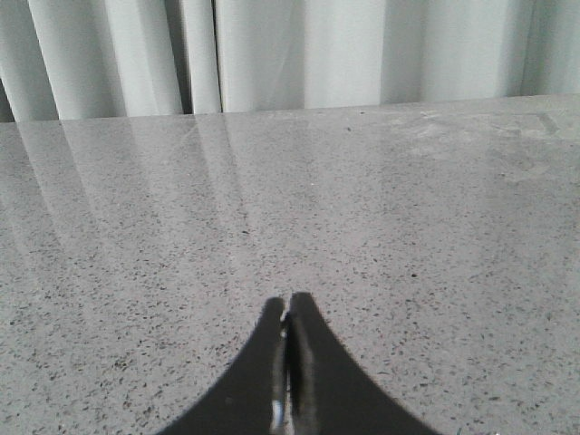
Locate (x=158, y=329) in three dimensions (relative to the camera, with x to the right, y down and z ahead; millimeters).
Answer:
(-70, 66, 242)

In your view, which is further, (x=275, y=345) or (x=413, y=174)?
(x=413, y=174)

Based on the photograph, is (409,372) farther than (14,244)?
No

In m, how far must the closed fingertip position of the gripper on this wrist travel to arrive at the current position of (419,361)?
0.117

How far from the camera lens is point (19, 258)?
321mm

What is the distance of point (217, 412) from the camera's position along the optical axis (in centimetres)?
6.6

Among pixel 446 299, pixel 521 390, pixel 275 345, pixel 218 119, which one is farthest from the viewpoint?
pixel 218 119

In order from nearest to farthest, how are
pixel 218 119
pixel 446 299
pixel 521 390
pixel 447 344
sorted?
pixel 521 390 → pixel 447 344 → pixel 446 299 → pixel 218 119

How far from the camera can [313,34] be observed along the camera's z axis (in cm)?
61.0

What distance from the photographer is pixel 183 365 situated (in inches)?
8.56

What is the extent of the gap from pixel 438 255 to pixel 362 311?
75mm

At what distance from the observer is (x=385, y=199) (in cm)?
36.3

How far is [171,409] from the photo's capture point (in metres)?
0.196

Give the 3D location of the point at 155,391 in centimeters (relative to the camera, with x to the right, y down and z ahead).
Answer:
(-6.0, 8.4, 20.5)

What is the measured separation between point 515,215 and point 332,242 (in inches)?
5.38

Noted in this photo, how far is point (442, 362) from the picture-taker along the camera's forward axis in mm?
208

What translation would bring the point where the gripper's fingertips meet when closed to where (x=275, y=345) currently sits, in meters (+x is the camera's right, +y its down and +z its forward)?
(-0.005, -0.005, -0.030)

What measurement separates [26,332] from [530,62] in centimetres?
65.8

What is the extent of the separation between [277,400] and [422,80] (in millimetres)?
630

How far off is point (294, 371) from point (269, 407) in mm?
23

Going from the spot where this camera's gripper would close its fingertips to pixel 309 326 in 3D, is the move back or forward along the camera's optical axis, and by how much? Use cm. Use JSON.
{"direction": "back", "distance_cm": 2.2}

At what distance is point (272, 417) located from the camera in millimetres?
65

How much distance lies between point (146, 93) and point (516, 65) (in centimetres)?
51.9

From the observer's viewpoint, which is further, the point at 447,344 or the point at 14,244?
the point at 14,244

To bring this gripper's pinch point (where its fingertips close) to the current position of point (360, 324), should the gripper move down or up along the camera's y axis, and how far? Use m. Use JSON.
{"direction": "down", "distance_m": 0.030}

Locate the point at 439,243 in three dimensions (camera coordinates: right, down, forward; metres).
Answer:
(0.102, 0.024, 0.300)

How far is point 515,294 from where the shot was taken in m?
0.247
